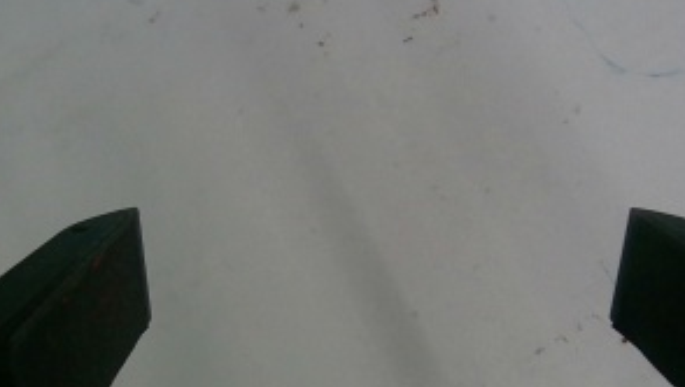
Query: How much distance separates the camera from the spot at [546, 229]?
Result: Roughly 0.227 metres
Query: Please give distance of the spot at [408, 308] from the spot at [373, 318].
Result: Roughly 0.016 metres
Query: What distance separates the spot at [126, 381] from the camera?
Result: Roughly 0.219 metres
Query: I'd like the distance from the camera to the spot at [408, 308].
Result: Roughly 0.223 metres
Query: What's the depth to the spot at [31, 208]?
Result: Roughly 0.231 metres
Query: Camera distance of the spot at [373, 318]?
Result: Roughly 0.222 metres
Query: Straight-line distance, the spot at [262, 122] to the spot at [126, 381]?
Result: Roughly 0.130 metres
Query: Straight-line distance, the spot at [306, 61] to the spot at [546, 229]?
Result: Roughly 0.134 metres
